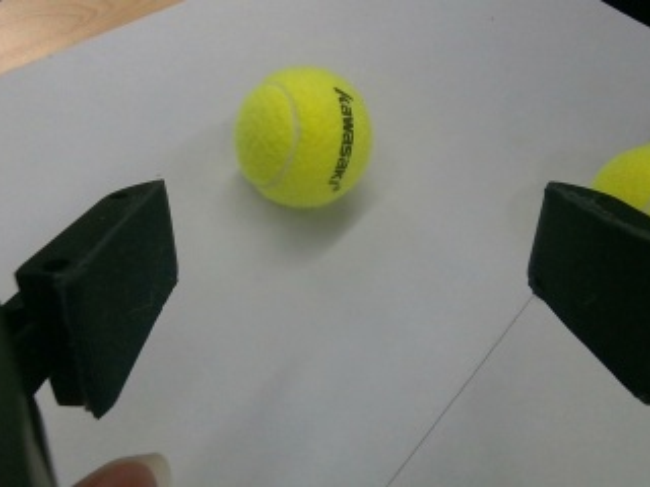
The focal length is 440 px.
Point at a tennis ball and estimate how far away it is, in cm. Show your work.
Pixel: (301, 124)
Edge pixels: (303, 67), (303, 205)
Apparent size = 205 - 67 = 138 px
Actual size: about 6.1 cm
Depth = focal length * actual size / apparent size = 440 * 6.1 / 138 = 19.4 cm
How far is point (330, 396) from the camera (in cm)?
18.6
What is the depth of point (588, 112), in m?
0.309
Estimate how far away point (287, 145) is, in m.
0.187
